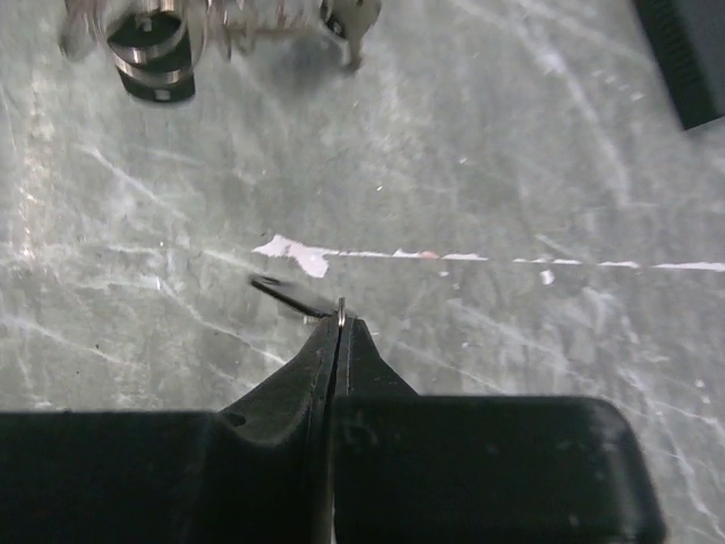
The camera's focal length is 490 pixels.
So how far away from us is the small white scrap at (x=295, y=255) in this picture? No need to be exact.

0.22 m

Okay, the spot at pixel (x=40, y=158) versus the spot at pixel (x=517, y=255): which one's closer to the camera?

the spot at pixel (x=40, y=158)

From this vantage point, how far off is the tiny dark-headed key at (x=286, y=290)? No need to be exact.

0.22 m

